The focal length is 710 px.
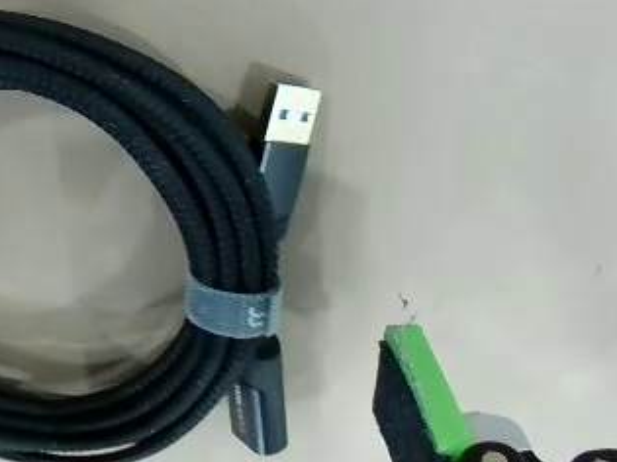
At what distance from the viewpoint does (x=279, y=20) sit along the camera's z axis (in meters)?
0.143

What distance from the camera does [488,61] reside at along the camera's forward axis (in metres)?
0.153

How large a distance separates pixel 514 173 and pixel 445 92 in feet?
0.093

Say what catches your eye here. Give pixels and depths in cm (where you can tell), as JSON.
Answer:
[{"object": "metal-tipped plug", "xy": [286, 122], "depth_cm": 14.5}, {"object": "grey tie", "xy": [230, 306]}]

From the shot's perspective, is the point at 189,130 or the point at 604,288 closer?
the point at 189,130

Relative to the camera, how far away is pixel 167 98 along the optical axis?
0.132m

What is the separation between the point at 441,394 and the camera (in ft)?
0.400

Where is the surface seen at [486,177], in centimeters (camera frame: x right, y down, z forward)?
(4.3, -1.2, 16.7)

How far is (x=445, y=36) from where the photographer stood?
0.149m

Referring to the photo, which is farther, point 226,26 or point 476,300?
point 476,300

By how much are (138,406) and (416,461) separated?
78 millimetres

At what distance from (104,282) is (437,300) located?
0.276ft

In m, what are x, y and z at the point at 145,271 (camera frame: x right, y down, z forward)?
(-0.039, 0.010, 0.167)

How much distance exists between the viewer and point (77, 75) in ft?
0.417

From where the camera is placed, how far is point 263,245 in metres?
0.147

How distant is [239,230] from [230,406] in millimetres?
62

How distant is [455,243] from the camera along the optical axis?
0.572 feet

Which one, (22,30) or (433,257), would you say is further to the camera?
(433,257)
